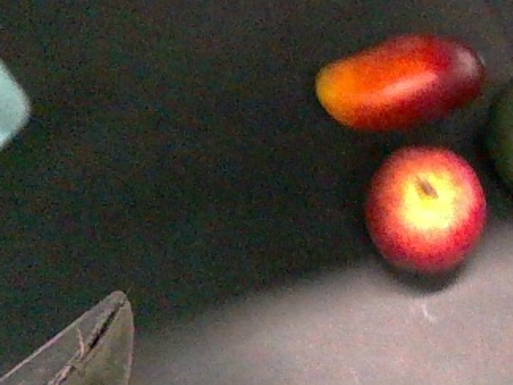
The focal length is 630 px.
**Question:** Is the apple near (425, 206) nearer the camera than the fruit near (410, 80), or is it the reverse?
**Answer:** The apple

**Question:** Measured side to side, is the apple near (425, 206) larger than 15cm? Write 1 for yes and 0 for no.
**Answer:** 0

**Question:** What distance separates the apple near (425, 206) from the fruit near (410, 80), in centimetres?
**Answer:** 11.0cm

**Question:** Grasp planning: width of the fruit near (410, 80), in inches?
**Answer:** 2.6in

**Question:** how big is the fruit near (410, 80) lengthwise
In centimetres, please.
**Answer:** 11.9cm

